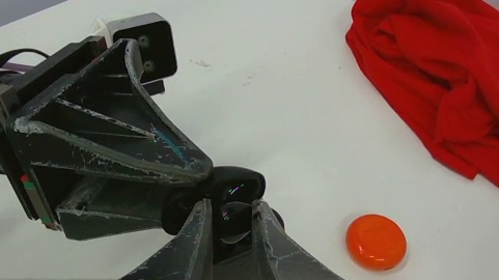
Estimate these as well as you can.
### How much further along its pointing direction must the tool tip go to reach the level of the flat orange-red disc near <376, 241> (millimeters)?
76 mm.

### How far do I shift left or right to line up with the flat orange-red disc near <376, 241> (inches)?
Right: 4.5 in.

